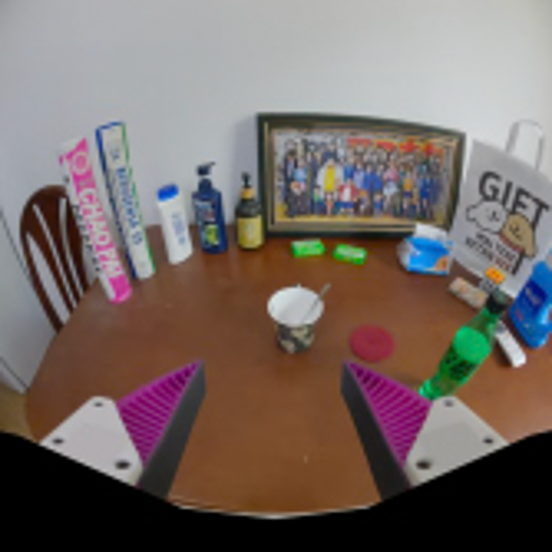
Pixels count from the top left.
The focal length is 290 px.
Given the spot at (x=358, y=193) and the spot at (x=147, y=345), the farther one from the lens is the spot at (x=358, y=193).
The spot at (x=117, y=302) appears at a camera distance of 0.63 metres.
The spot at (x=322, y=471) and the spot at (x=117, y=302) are 0.58 metres apart.
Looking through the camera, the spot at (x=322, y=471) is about 0.35 metres away.
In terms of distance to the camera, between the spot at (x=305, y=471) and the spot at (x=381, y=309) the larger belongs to the spot at (x=381, y=309).
